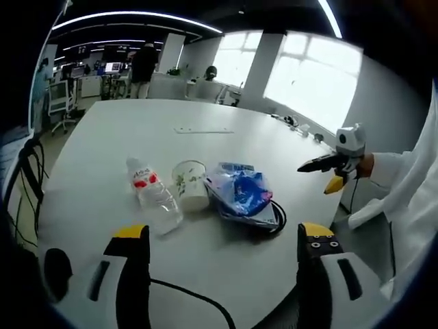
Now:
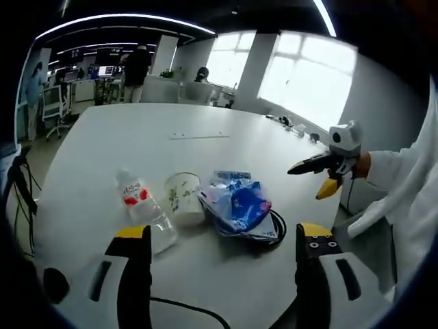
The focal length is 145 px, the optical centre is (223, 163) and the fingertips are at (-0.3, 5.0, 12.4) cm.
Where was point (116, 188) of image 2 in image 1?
[125, 174]
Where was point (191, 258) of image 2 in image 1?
[194, 240]
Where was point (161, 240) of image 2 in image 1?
[166, 224]
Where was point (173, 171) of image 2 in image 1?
[180, 159]
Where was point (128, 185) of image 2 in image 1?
[138, 170]
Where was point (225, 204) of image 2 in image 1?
[228, 189]
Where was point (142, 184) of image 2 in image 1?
[150, 169]
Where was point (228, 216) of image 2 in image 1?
[232, 199]
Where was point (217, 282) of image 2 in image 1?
[219, 265]
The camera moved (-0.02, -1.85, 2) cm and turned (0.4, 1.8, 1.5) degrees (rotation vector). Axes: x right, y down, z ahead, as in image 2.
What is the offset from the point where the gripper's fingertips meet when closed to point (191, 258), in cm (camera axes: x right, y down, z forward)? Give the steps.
Same point in image 1: (194, 240)
Lens distortion: too large to triangulate
Depth ≈ 18.7 cm
Right of the camera ≈ -5.1 cm
Down from the camera ≈ 14.8 cm
From the fingertips = (right, down, depth) - fingertips = (-5.1, 14.8, 18.7) - (-0.3, 5.0, 12.4) = (-4.8, 9.8, 6.3) cm
Between the fingers? no
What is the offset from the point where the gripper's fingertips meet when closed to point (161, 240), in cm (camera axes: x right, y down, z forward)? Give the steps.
Same point in image 1: (166, 224)
Lens distortion: too large to triangulate
Depth ≈ 18.5 cm
Right of the camera ≈ -9.6 cm
Down from the camera ≈ 11.9 cm
From the fingertips = (right, down, depth) - fingertips = (-9.6, 11.9, 18.5) - (-0.3, 5.0, 12.4) = (-9.3, 6.9, 6.1) cm
Between the fingers? no
